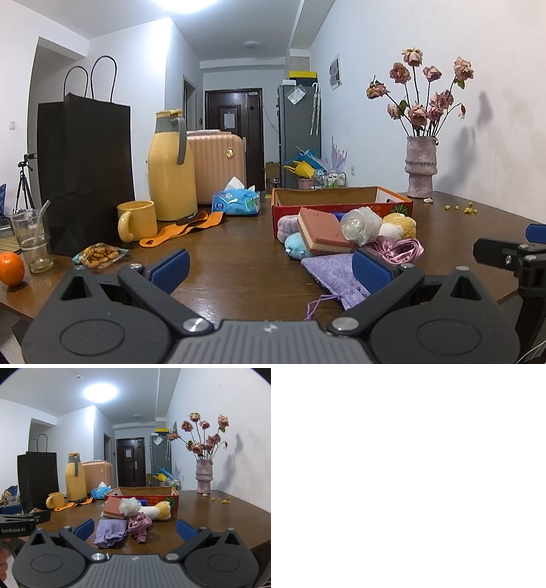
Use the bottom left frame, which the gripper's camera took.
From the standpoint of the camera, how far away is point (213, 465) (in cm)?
99.7

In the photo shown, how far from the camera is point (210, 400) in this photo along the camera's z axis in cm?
77.4

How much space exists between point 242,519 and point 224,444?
67.9 centimetres

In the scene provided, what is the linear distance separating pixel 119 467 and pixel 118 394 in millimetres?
3181

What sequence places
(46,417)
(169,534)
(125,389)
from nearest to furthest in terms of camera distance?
(169,534)
(125,389)
(46,417)

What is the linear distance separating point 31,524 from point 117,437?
5.406 meters

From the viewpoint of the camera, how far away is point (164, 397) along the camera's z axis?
90.06 inches

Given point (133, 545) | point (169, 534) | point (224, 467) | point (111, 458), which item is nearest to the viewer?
point (133, 545)

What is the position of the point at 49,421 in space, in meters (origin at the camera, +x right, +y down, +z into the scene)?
(-2.528, -2.020, 2.624)

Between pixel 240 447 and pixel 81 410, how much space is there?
3.692 meters

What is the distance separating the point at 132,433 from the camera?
4884mm

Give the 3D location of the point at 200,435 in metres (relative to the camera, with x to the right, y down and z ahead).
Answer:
(0.740, -0.638, 1.213)

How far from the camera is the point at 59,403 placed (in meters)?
2.182

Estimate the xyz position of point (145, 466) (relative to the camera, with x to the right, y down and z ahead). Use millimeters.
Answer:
(416, -974, 5106)

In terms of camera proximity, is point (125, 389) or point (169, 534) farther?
point (125, 389)

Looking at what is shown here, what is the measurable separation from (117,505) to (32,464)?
0.510m

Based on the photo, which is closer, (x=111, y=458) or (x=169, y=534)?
(x=169, y=534)

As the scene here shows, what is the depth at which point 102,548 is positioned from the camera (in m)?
0.285

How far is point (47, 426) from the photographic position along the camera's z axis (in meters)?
2.935

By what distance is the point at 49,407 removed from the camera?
2.200 meters

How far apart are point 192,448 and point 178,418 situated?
1.854 metres

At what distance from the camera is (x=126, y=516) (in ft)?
1.305

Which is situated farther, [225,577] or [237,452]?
[237,452]
